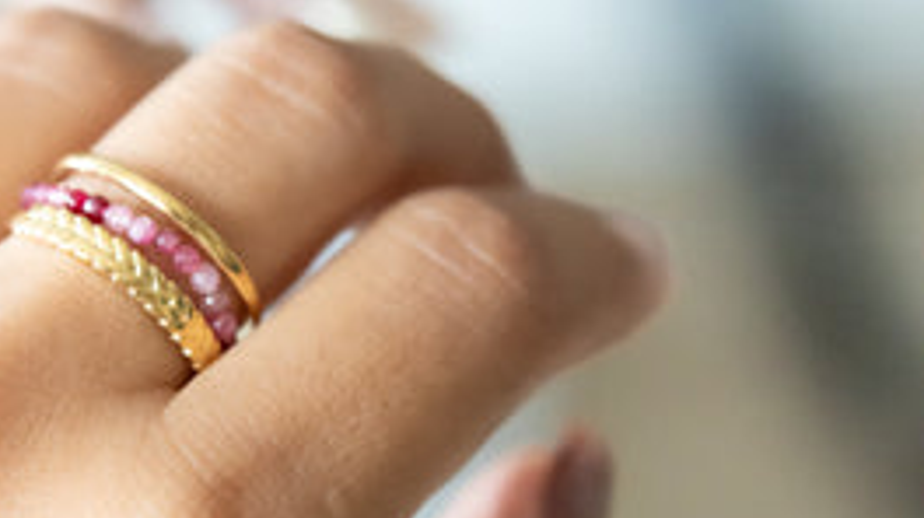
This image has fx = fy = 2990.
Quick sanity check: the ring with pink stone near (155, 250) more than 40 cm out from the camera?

No

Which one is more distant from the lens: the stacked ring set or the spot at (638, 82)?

The spot at (638, 82)

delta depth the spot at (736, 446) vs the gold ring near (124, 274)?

5.4 cm

